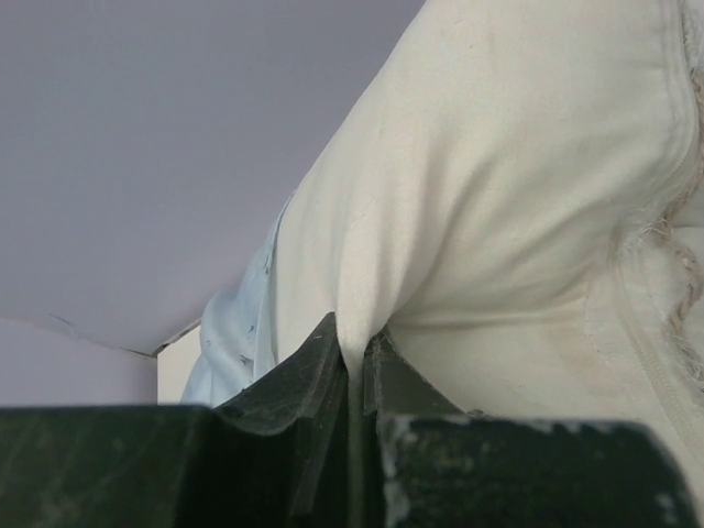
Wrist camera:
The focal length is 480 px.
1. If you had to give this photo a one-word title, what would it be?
Fabric
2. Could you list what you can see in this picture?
There is cream fabric with frayed edges, some light blue fabric, dark gripper fingers and a plain pale greyish-purple surface.
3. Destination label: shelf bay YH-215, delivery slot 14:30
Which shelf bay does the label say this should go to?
Shelf bay YH-215
4. Tell me how far into the scene the point at (527, 165) sits, measured from the camera.
13 centimetres.
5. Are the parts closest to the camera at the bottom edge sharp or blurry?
The parts nearest the camera along the bottom edge look blurry.
6. Depth to the point at (9, 112), please.
48 centimetres.
7. What's the range from the camera to the point at (161, 197)?
60 centimetres.
